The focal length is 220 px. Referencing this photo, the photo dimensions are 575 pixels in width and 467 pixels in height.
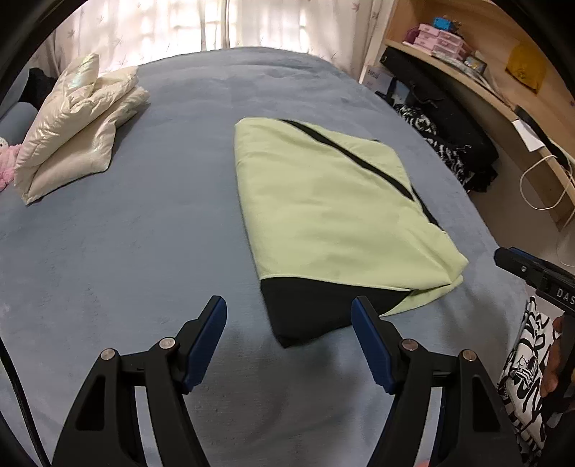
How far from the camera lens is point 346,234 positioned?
0.22 meters

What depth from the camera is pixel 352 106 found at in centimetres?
51.8

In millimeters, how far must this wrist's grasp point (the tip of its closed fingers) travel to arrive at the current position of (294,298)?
56

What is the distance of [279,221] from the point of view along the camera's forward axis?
0.719 feet

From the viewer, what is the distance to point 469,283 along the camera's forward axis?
24.9 cm

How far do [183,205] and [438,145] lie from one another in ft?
2.91

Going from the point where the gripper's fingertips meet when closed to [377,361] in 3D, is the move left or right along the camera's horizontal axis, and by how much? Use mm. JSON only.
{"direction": "right", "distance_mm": 37}

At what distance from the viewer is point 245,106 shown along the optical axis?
0.42m

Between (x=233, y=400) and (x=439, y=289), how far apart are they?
265 millimetres

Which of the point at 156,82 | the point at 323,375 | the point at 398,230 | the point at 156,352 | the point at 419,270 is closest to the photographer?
the point at 156,352

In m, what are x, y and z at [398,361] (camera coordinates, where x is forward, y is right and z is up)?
(0.066, 0.042, -0.044)

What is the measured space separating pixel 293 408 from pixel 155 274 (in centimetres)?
19.0

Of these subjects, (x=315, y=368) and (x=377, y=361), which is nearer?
(x=377, y=361)

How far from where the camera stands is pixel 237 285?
0.21 metres

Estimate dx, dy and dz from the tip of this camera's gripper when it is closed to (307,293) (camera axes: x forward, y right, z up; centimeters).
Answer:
(5.5, 1.8, -0.8)

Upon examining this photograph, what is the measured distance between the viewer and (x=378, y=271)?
211mm

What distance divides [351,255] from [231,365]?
0.504 feet

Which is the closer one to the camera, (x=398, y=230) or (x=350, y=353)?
(x=350, y=353)

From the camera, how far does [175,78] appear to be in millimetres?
493

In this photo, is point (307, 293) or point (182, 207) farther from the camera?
point (182, 207)

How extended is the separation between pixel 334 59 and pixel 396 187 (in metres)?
1.11

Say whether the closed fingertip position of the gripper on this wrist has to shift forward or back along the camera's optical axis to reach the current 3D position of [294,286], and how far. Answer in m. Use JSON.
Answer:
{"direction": "forward", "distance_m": 0.056}

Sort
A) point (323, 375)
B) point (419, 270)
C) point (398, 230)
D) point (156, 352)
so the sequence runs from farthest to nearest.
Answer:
point (398, 230) → point (419, 270) → point (323, 375) → point (156, 352)

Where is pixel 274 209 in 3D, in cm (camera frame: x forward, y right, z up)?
(22.6, -1.2, 3.5)

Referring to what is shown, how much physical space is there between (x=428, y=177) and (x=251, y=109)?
41.3 centimetres

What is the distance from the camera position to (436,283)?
0.22 m

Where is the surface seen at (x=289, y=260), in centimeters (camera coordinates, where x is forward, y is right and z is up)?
(19.6, 0.3, -1.5)
